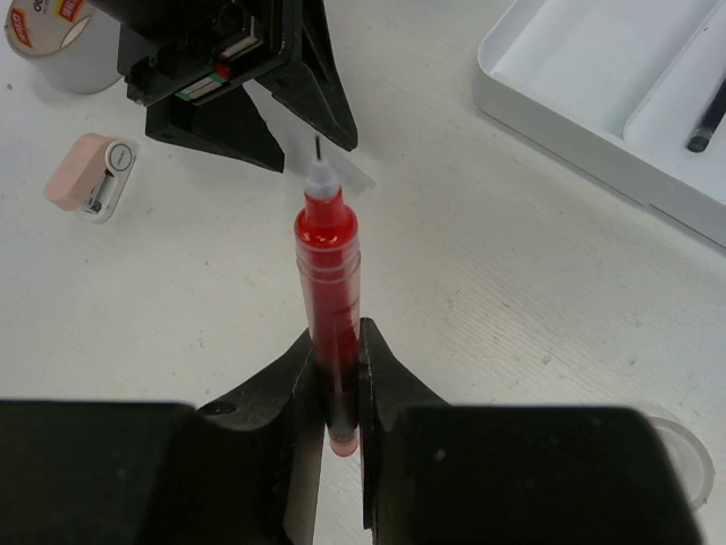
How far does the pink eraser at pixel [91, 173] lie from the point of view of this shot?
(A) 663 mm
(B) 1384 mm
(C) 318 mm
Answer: C
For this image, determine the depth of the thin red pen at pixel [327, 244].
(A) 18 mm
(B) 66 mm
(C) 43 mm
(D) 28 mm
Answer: B
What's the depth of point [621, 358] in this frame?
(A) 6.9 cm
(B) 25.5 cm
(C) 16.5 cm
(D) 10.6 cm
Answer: B
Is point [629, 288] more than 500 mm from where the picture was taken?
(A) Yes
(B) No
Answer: B
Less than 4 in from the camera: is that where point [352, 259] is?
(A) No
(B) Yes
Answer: B
